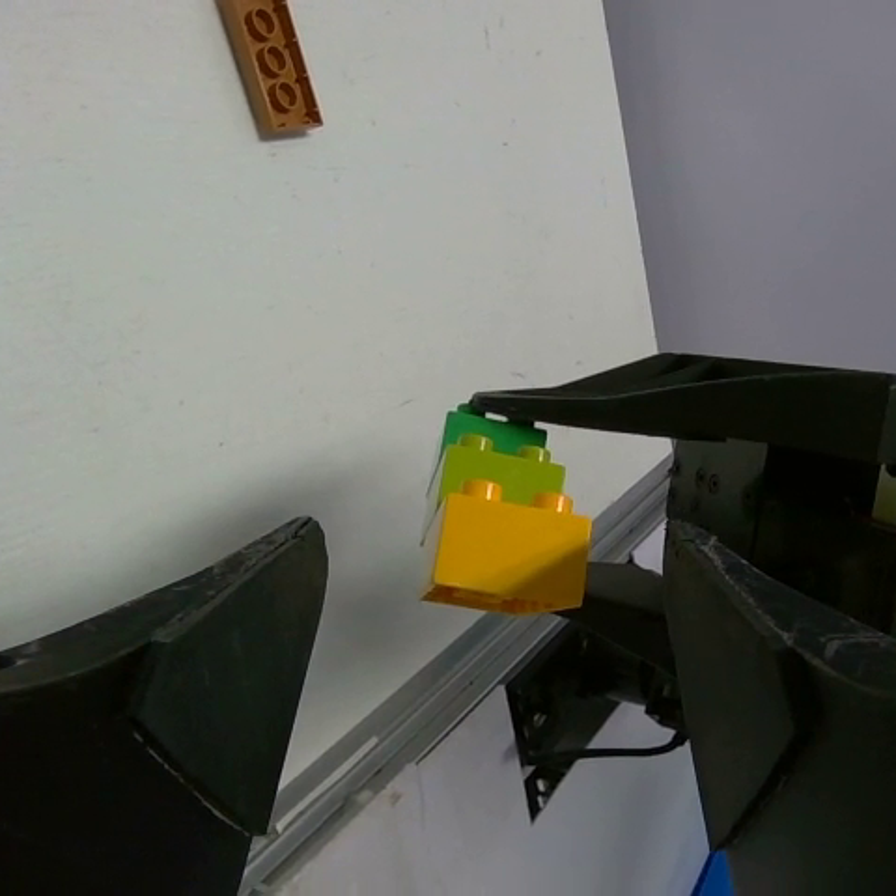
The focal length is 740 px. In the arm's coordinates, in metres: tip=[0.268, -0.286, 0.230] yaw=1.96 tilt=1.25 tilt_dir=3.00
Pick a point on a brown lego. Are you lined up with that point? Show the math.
Brown lego: pixel (264, 42)
Where the gripper would land if lowered vertically: (474, 536)
Error right in the picture ~ 0.085 m (measured in the arm's xy plane; from this camera angle, the point appears left of the landing spot)
Error up in the picture ~ 0.227 m
Picture right, in the arm's axes = (cos(yaw), sin(yaw)) = (cos(1.96), sin(1.96)) = (-0.379, 0.925)
Picture up, in the arm's axes = (-sin(yaw), cos(yaw)) = (-0.925, -0.379)
Move = error right * picture right + error up * picture up = 0.085 * (-0.379, 0.925) + 0.227 * (-0.925, -0.379) = (-0.242, -0.007) m
Target = tip + move = (0.268, -0.286) + (-0.242, -0.007) = (0.026, -0.293) m
Distance to move = sqrt((-0.242)**2 + (-0.007)**2) = 0.242 m
Lined up (within 0.02 m)? 0.242 >= 0.02, so no
